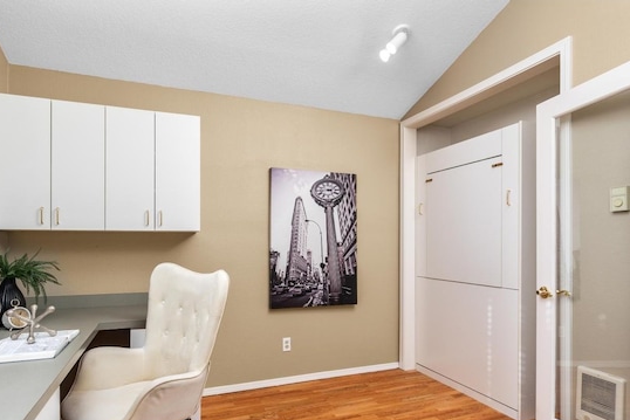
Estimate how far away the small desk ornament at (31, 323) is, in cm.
172.5
